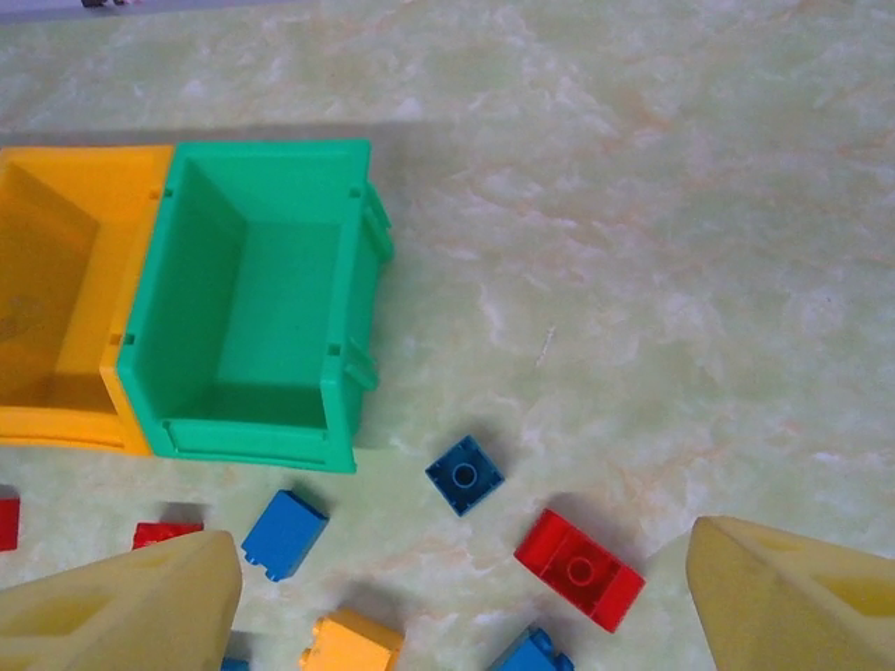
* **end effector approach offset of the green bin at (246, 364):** 24.5 cm.
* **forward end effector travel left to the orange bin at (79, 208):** 31.8 cm.
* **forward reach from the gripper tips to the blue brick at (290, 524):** 16.6 cm.
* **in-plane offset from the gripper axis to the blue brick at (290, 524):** 9.3 cm left, 15.4 cm down.
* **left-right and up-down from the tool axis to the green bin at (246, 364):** 13.5 cm left, 9.3 cm down.
